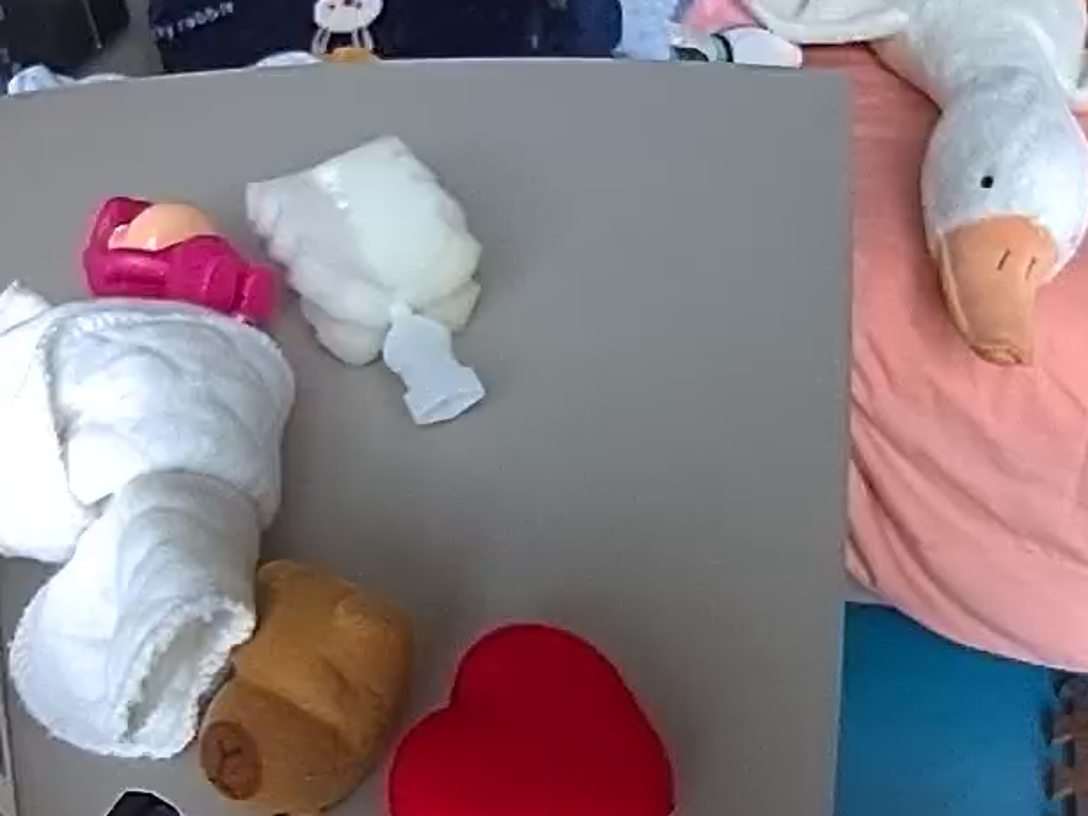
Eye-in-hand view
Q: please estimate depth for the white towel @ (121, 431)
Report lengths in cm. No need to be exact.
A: 19 cm
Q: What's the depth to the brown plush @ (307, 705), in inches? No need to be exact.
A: 7 in
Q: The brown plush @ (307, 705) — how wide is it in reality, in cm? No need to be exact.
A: 3 cm
